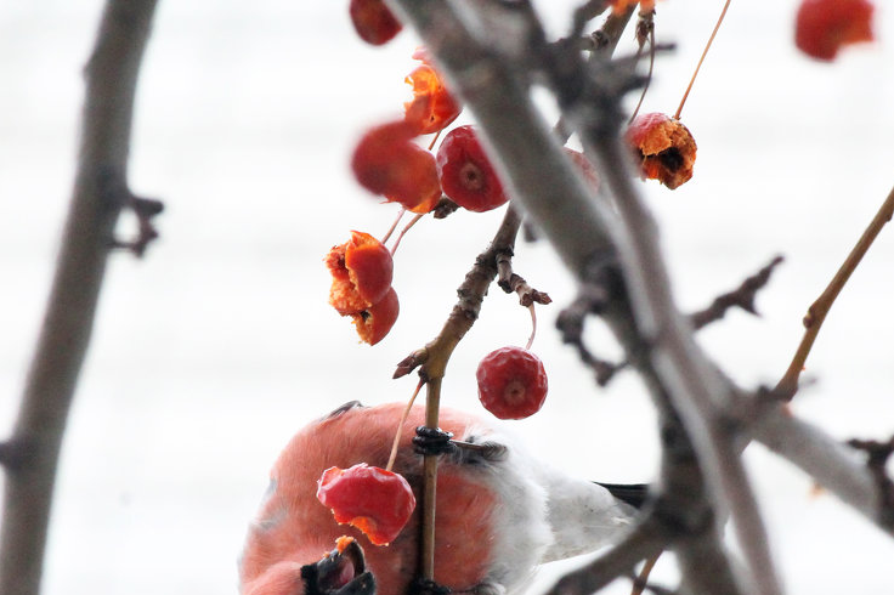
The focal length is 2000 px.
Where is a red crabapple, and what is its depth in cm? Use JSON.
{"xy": [367, 499], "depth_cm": 51.8}
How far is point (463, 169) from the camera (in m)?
0.483
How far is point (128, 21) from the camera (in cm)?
38.6
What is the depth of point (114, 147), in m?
0.383
